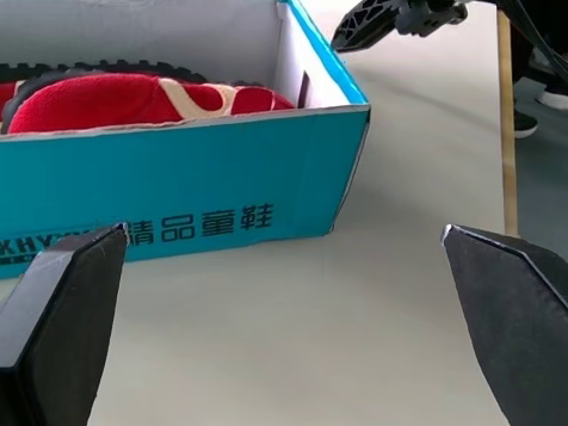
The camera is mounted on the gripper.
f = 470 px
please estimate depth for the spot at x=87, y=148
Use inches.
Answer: approx. 7.5 inches
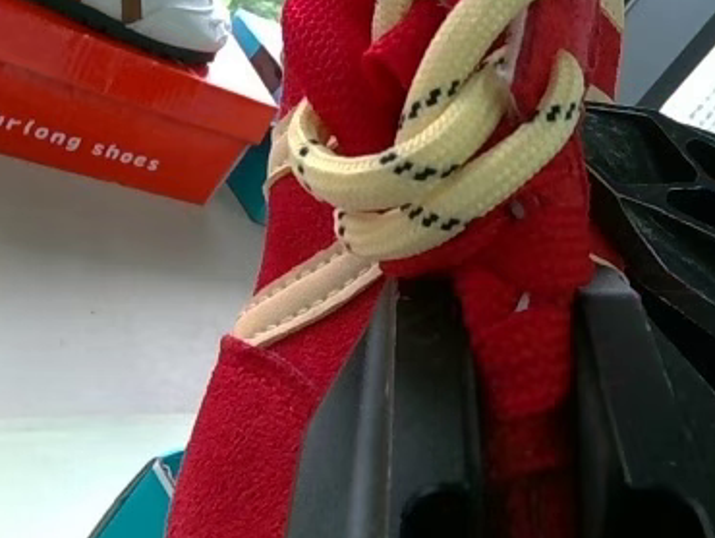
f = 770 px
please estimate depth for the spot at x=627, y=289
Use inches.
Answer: approx. 2.9 inches
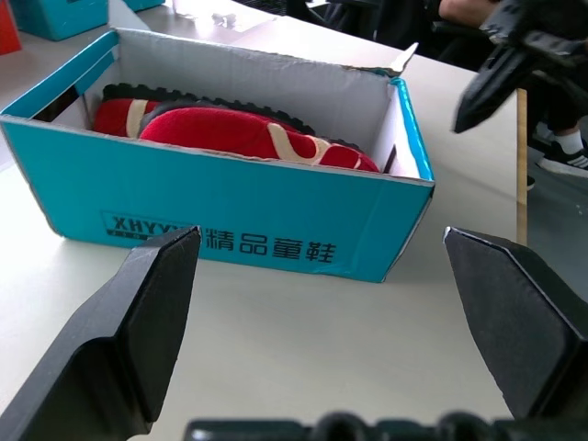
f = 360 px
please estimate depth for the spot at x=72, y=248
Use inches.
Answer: approx. 9.0 inches
